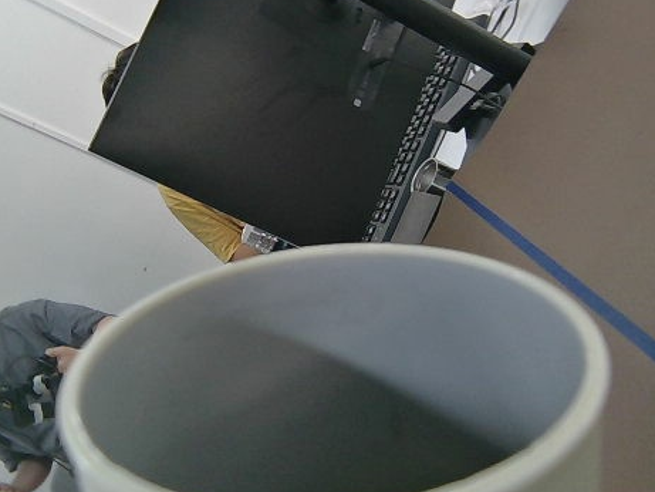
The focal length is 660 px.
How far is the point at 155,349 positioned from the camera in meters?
0.14

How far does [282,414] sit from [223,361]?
0.76 inches

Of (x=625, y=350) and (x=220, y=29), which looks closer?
(x=625, y=350)

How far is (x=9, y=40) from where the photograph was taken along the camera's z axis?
7.357 ft

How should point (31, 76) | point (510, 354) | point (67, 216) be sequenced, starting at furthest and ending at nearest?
point (67, 216) > point (31, 76) > point (510, 354)

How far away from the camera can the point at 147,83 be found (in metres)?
0.65

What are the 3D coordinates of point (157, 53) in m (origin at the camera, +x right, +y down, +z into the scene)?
(-0.174, -0.197, 0.655)

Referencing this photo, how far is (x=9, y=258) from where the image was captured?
8.240ft

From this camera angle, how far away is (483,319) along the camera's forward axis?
0.14 meters

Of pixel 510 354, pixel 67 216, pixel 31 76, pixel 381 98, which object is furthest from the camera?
pixel 67 216

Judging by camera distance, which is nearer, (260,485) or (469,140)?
(260,485)

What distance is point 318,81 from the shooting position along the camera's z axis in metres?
0.73

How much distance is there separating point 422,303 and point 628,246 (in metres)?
0.35

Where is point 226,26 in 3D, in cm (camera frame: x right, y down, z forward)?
(-10.7, -23.3, 68.1)

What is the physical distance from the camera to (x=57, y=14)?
88.49 inches

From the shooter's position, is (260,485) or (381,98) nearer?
(260,485)

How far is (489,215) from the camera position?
1.994ft

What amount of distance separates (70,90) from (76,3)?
309mm

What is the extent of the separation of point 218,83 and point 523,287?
0.60m

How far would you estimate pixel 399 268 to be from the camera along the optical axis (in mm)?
149

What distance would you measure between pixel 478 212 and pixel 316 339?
496 millimetres

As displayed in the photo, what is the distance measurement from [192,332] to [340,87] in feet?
2.07

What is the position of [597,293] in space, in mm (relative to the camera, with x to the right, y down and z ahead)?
(184, 32, 460)
